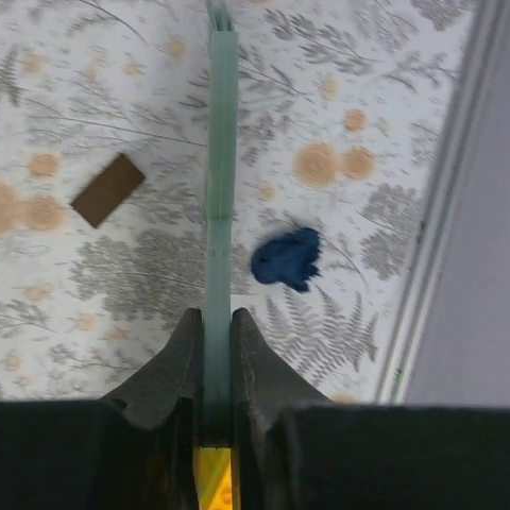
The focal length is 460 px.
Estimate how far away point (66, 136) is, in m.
0.375
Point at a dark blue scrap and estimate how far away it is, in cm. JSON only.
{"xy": [283, 262], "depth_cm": 39.9}
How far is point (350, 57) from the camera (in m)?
0.409
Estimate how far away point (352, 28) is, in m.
0.407
